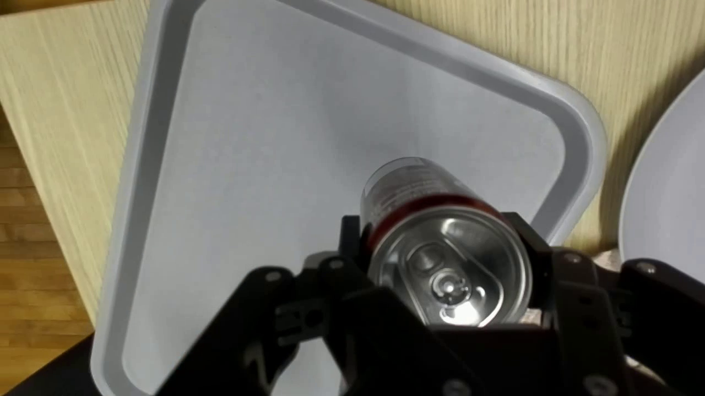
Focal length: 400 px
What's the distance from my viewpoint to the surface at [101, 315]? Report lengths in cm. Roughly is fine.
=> 34cm.
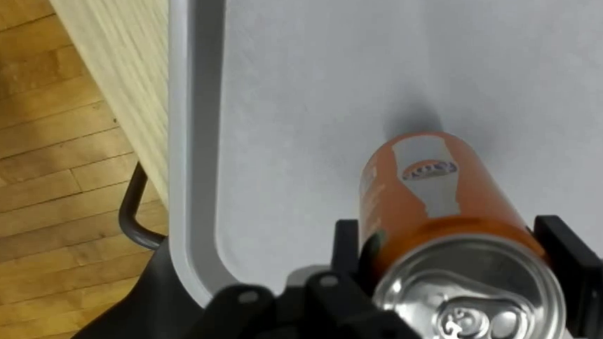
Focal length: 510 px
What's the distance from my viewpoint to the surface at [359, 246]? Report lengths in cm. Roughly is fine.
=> 15cm.
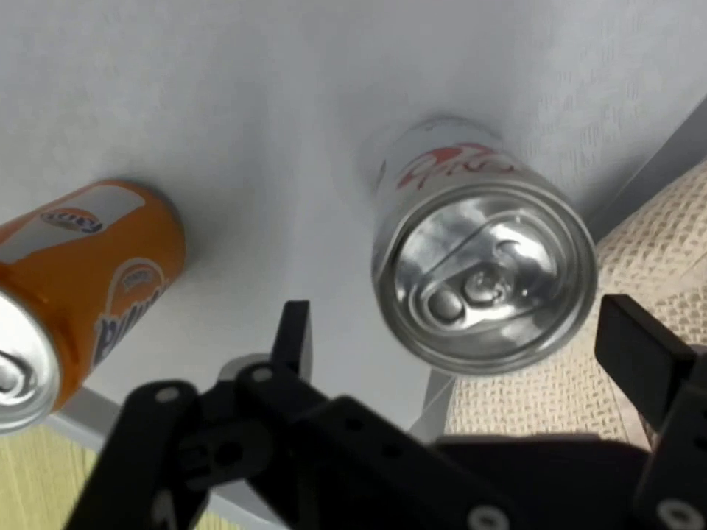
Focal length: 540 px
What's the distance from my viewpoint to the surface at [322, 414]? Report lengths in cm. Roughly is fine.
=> 9cm.
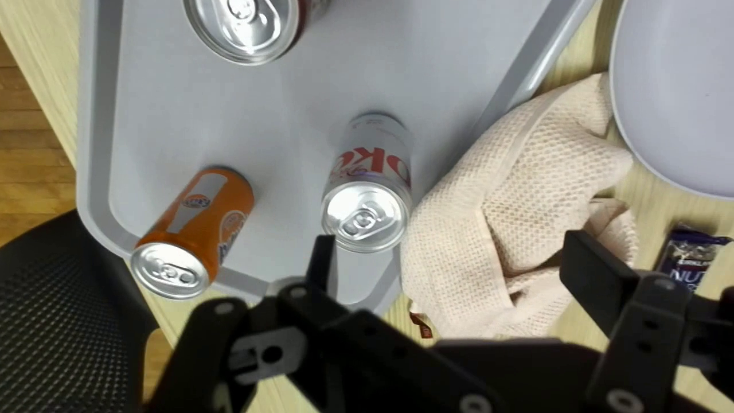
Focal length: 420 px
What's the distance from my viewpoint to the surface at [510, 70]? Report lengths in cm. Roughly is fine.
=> 30cm.
